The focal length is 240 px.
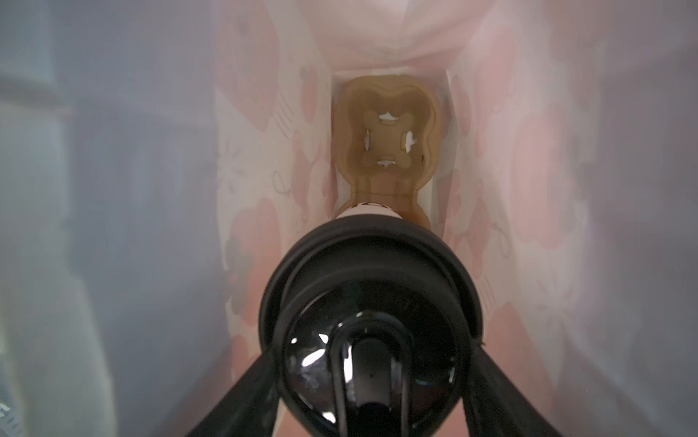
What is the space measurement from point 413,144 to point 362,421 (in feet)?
0.73

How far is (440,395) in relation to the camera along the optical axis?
0.09 m

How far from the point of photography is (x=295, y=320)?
81mm

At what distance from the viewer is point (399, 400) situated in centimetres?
8.4

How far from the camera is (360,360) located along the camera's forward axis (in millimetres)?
81

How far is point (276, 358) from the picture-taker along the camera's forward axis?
3.27 inches

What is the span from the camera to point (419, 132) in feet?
0.81

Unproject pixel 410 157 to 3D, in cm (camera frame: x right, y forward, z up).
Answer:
(4.5, 26.0, 5.4)

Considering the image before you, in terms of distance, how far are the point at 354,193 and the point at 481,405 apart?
203mm

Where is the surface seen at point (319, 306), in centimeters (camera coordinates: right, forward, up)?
(-1.6, 8.0, -2.9)

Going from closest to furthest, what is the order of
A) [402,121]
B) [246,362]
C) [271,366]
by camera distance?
[271,366] → [246,362] → [402,121]

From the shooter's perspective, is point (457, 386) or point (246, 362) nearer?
point (457, 386)

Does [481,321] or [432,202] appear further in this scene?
[432,202]

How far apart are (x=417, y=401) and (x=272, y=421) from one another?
5.0 centimetres

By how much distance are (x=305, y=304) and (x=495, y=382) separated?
6.0 cm

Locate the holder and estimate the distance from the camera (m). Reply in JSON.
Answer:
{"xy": [430, 125], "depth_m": 0.238}

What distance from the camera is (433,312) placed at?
0.08m

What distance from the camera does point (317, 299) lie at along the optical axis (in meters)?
0.08
